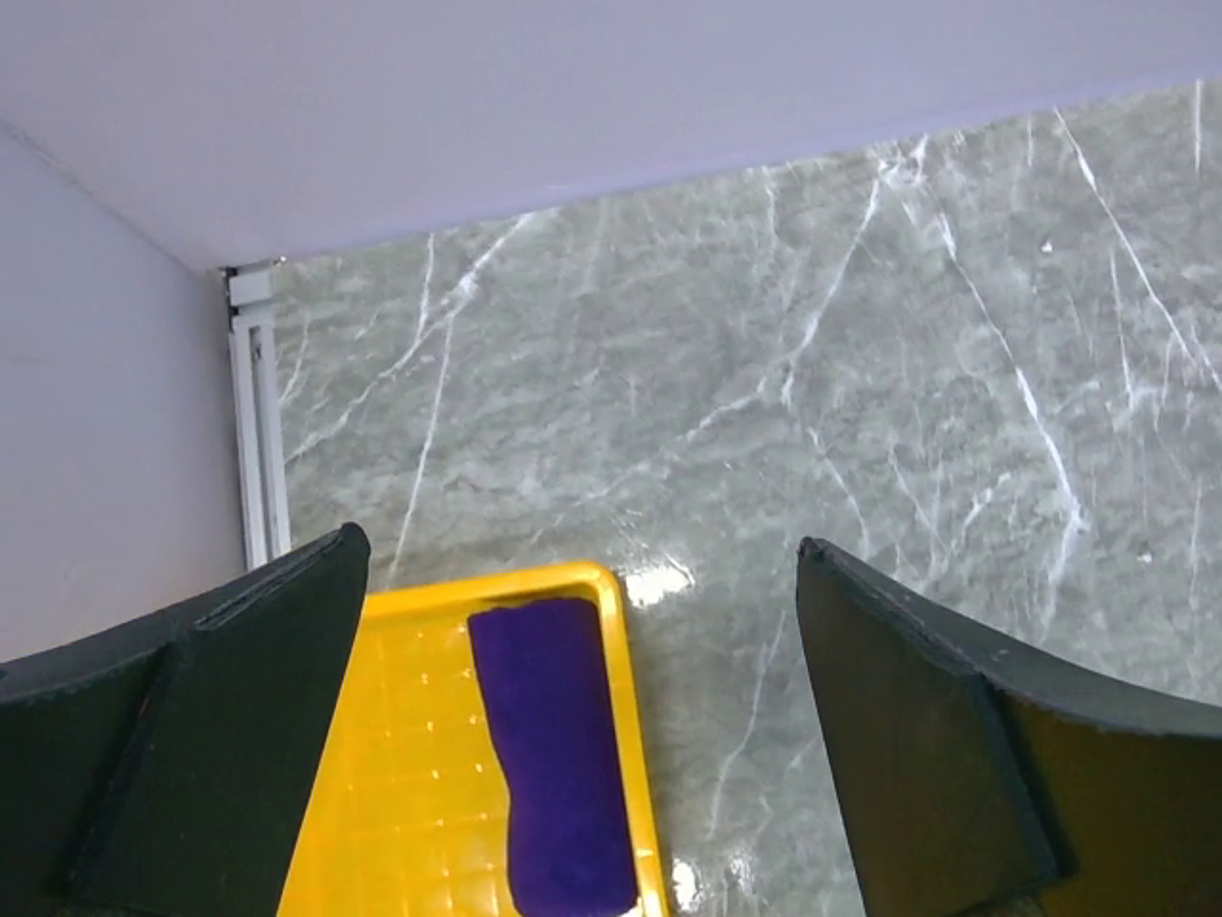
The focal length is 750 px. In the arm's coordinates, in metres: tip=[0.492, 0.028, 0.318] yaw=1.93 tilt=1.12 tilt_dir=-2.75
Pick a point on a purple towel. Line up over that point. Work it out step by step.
Purple towel: pixel (541, 667)
Going straight down, the gripper lands at: (638, 613)
Offset right in the image ≈ -0.047 m
Offset up in the image ≈ -0.031 m
Image right, in the arm's axes = (cos(yaw), sin(yaw)) = (cos(1.93), sin(1.93)) = (-0.352, 0.936)
Image up, in the arm's axes = (-sin(yaw), cos(yaw)) = (-0.936, -0.352)
Move = offset right × image right + offset up × image up = -0.047 × (-0.352, 0.936) + (-0.031) × (-0.936, -0.352) = (0.046, -0.033) m
Goal = tip + move = (0.492, 0.028) + (0.046, -0.033) = (0.538, -0.005) m
Distance to move = √(0.046² + (-0.033)²) = 0.057 m
Lined up already (within 0.02 m)? 0.057 ≥ 0.02, so no
